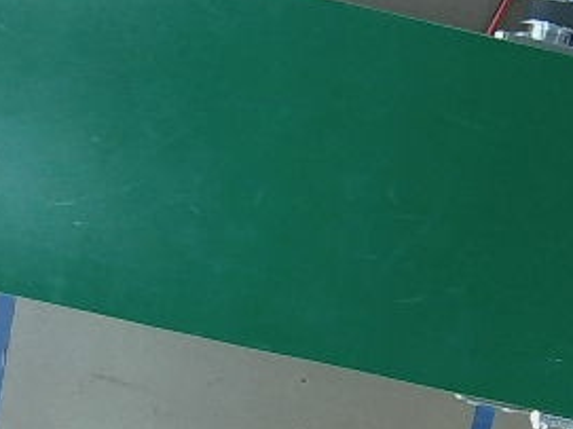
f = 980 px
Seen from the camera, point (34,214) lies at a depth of 42 cm.
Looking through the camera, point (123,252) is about 42 cm away.
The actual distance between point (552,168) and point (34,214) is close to 22 cm.
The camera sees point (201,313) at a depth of 41 cm.
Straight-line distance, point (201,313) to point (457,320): 11 cm.
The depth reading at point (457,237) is 40 cm.
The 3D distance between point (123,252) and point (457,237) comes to 14 cm.
